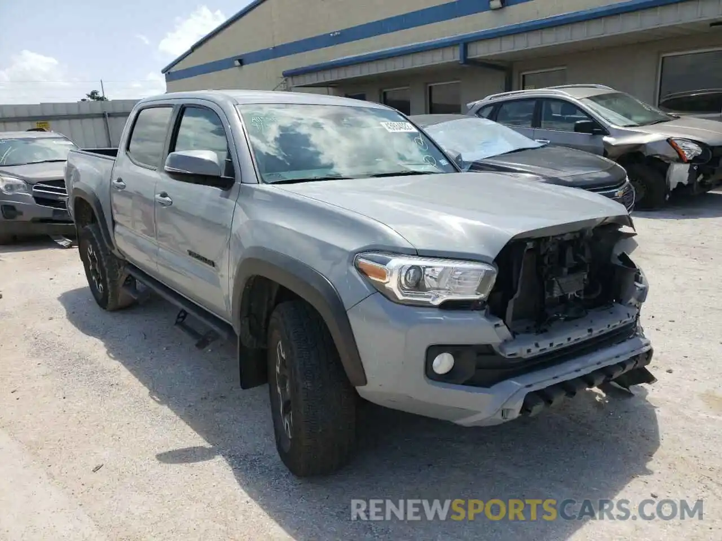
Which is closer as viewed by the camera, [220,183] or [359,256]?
[359,256]

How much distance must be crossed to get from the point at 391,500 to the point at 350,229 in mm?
1267

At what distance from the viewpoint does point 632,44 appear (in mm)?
12273

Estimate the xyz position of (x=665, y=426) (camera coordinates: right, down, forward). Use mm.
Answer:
(1662, 853, 3182)

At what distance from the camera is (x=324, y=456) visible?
2.70m

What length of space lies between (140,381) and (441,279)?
2.65m

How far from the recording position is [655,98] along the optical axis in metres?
12.2

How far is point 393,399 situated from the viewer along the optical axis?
7.98 ft

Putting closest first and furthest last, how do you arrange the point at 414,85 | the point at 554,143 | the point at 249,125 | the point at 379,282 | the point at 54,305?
the point at 379,282, the point at 249,125, the point at 54,305, the point at 554,143, the point at 414,85

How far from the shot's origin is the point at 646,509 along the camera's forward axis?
2557 mm

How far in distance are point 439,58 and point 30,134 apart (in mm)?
9563

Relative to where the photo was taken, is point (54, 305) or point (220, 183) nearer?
point (220, 183)

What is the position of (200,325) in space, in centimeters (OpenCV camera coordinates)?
(-131, 45, 478)

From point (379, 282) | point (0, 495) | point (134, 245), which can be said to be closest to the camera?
point (379, 282)

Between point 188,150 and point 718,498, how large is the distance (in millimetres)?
3345

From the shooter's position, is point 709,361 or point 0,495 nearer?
point 0,495

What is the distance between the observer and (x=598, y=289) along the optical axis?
3.03 m

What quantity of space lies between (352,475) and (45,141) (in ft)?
32.2

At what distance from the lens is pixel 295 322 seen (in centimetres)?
271

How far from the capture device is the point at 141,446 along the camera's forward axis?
127 inches

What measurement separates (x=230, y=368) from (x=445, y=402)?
7.51 feet

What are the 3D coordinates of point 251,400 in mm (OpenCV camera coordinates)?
(-697, 834, 3727)

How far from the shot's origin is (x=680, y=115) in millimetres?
10703
